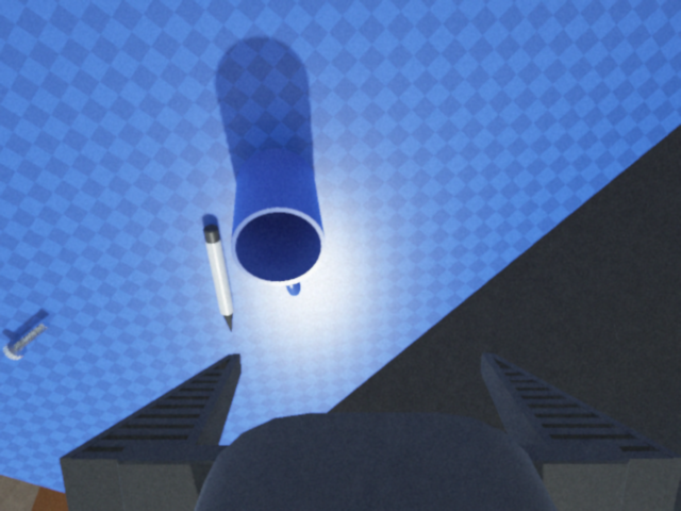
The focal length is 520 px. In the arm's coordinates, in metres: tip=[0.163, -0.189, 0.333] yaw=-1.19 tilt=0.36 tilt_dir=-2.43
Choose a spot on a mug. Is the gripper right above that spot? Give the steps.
Mug: at (277, 234)
Going straight down, the gripper lands at: (305, 85)
Offset right in the image: about -0.030 m
Offset up in the image: about -0.113 m
Image right, in the arm's axes = (cos(yaw), sin(yaw)) = (cos(-1.19), sin(-1.19)) = (0.372, -0.928)
Image up, in the arm's axes = (-sin(yaw), cos(yaw)) = (0.928, 0.372)
Move = offset right * image right + offset up * image up = -0.030 * (0.372, -0.928) + (-0.113) * (0.928, 0.372) = (-0.116, -0.014) m
New position = tip + move = (0.163, -0.189) + (-0.116, -0.014) = (0.047, -0.203) m
Distance to move = sqrt((-0.116)^2 + (-0.014)^2) = 0.117 m
Lined up (within 0.02 m)? 0.117 >= 0.02, so no
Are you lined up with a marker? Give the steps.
Marker: at (219, 273)
Going straight down, the gripper lands at: (305, 85)
Offset right in the image: about -0.085 m
Offset up in the image: about -0.161 m
Image right, in the arm's axes = (cos(yaw), sin(yaw)) = (cos(-1.19), sin(-1.19)) = (0.372, -0.928)
Image up, in the arm's axes = (-sin(yaw), cos(yaw)) = (0.928, 0.372)
Move = offset right * image right + offset up * image up = -0.085 * (0.372, -0.928) + (-0.161) * (0.928, 0.372) = (-0.181, 0.019) m
New position = tip + move = (0.163, -0.189) + (-0.181, 0.019) = (-0.018, -0.170) m
Distance to move = sqrt((-0.181)^2 + 0.019^2) = 0.182 m
Lined up (within 0.02 m)? 0.182 >= 0.02, so no
